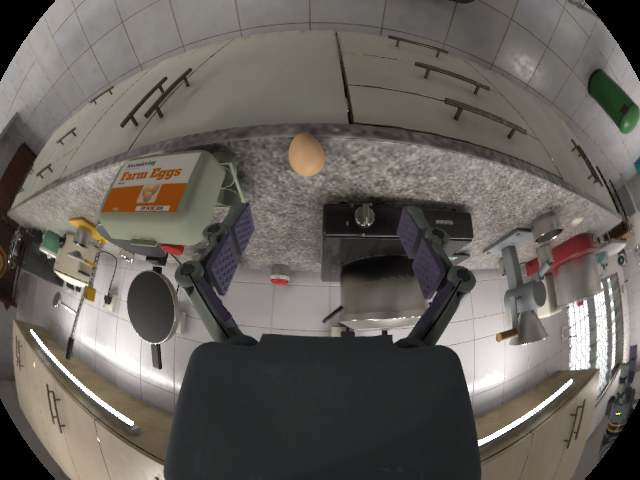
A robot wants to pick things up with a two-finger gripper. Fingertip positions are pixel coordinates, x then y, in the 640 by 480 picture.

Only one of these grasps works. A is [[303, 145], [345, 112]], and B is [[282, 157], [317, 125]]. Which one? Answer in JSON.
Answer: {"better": "B", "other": "finger_hits_object"}

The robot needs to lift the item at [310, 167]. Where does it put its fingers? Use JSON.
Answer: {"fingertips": [[281, 145], [334, 149]]}

